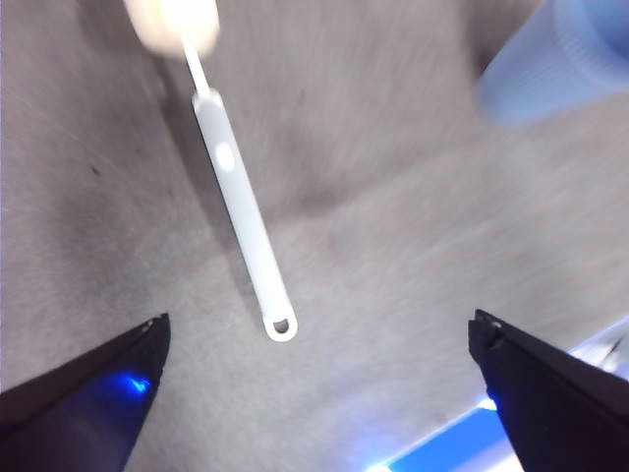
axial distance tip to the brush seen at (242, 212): 15.7 cm
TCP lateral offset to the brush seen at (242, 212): 5.1 cm to the left
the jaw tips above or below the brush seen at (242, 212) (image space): below
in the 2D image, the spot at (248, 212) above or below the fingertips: above
